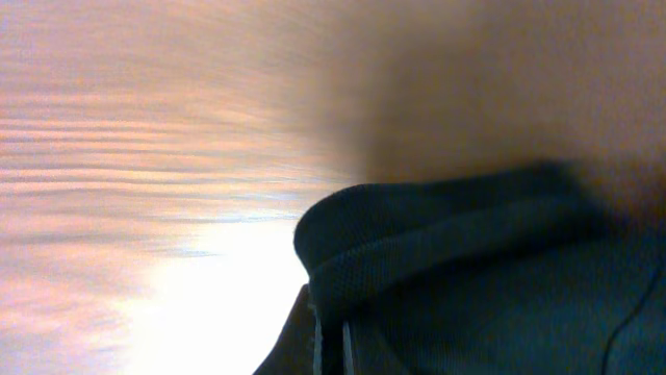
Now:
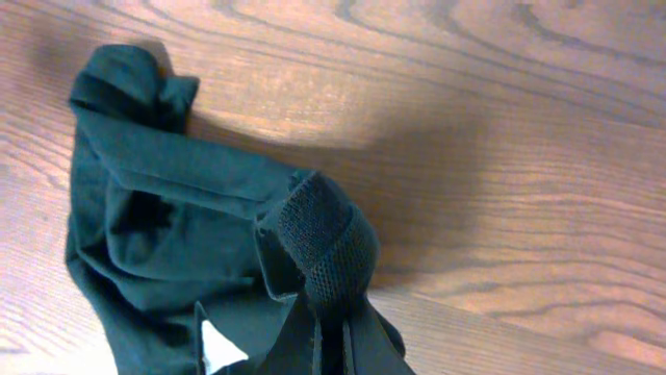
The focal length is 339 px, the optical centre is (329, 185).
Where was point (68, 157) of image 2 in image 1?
out of view
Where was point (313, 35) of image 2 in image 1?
out of view
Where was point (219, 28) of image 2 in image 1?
out of view
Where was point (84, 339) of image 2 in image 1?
out of view
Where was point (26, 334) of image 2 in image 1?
out of view
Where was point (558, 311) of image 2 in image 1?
out of view
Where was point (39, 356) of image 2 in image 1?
out of view
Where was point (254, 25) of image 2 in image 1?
out of view
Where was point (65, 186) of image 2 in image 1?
out of view
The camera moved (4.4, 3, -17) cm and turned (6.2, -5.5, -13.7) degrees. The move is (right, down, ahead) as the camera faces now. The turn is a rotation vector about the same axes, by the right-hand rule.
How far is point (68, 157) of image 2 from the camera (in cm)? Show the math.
Same point in image 1: out of view, so can't triangulate
Estimated depth: about 38.9 cm
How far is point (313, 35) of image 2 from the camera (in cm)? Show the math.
Same point in image 1: out of view, so can't triangulate
Estimated depth: about 34.8 cm
